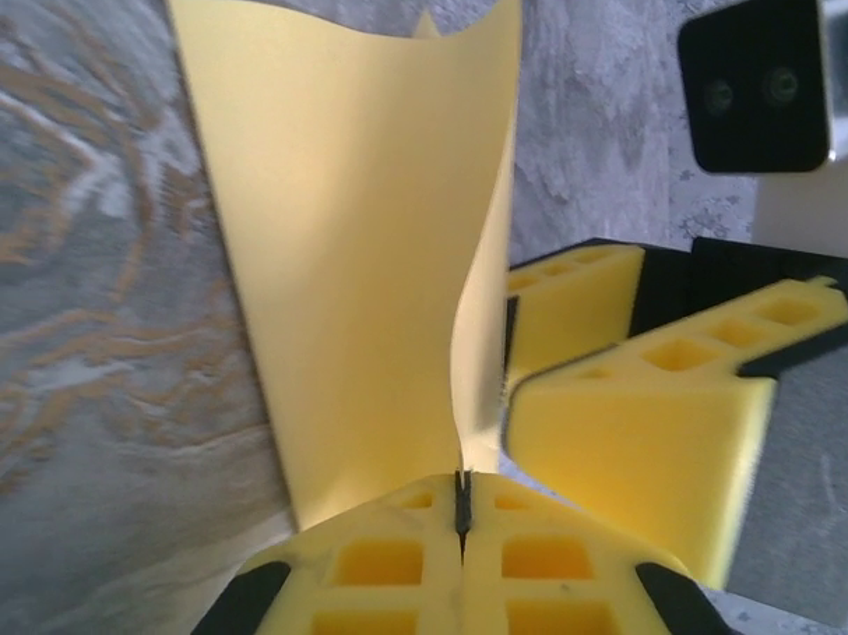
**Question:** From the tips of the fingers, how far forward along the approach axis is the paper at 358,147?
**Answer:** It's 3.2cm.

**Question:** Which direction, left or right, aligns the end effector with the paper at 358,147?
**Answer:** left

